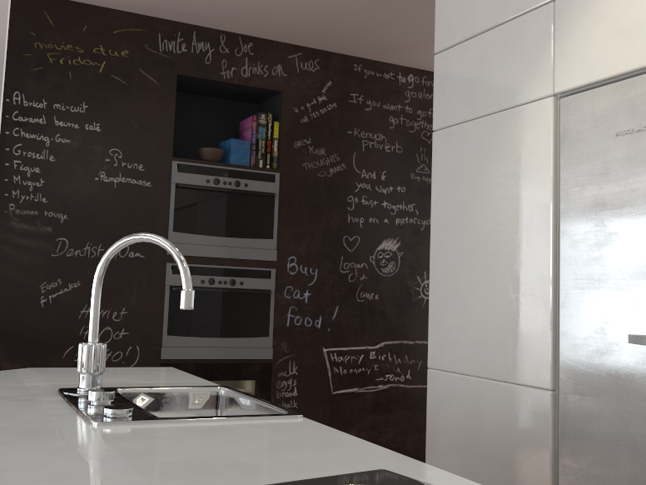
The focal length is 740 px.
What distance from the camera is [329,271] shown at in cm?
398

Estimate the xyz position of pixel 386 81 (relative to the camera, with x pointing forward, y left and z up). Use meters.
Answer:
(4.22, -0.36, 0.92)

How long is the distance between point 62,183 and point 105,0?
0.89 metres

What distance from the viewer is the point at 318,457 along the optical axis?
4.01 feet

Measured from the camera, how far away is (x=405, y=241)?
166 inches

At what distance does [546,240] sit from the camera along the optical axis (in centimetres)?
234

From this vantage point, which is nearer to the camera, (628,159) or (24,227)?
(628,159)

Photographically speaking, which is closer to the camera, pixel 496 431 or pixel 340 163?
pixel 496 431

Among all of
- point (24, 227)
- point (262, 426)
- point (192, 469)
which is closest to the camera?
point (192, 469)

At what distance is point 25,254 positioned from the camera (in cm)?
326

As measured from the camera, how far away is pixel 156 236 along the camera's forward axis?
1.76 meters

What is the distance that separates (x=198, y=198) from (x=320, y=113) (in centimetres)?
85

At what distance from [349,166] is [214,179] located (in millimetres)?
797

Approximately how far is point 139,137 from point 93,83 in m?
0.33

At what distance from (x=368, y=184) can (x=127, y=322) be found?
1.52 meters

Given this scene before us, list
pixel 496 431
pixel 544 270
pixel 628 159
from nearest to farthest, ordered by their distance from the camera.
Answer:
pixel 628 159 < pixel 544 270 < pixel 496 431

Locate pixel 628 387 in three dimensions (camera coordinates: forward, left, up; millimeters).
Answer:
(2060, -827, -393)

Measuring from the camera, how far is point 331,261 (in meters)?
3.99

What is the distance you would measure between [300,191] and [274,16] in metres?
0.92

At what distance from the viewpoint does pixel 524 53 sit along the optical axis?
8.14ft

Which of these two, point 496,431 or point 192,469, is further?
point 496,431

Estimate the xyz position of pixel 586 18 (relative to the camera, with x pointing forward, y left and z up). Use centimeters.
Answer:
(225, -79, 67)

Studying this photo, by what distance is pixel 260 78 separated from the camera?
3848mm
